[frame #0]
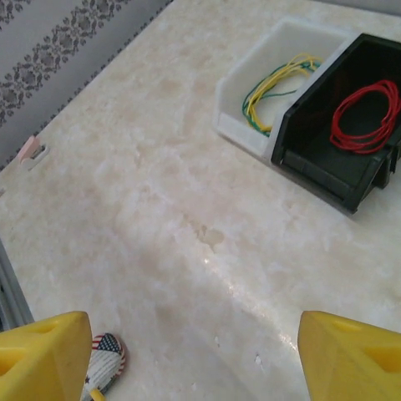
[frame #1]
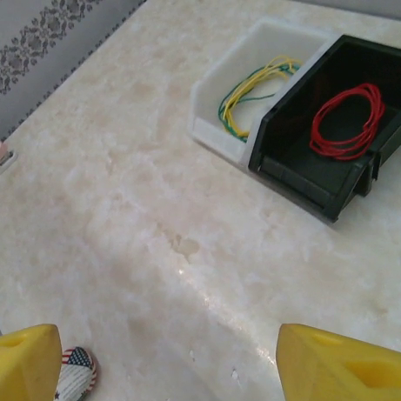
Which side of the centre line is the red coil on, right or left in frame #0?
Right.
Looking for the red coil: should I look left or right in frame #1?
Right.
